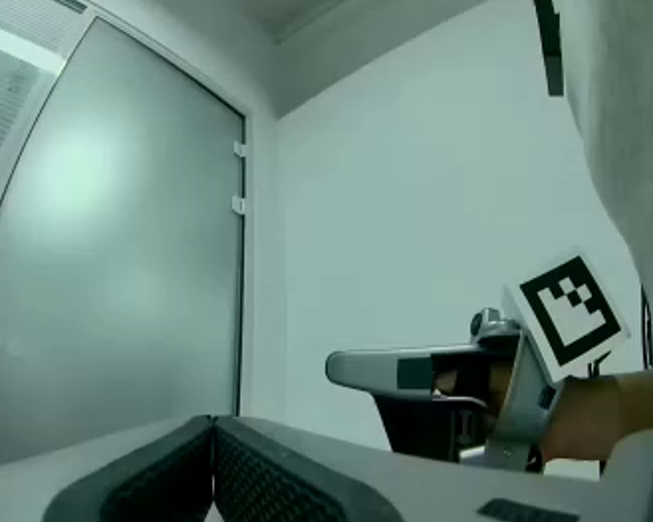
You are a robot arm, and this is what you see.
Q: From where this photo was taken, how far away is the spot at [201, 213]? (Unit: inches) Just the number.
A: 39.3
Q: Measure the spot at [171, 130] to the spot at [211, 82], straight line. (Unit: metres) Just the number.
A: 0.443
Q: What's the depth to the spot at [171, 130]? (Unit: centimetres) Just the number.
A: 97.1
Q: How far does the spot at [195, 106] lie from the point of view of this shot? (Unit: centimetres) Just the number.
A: 112.6
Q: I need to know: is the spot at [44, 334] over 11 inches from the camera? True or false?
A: True.
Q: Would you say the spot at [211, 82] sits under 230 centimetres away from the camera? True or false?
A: True.
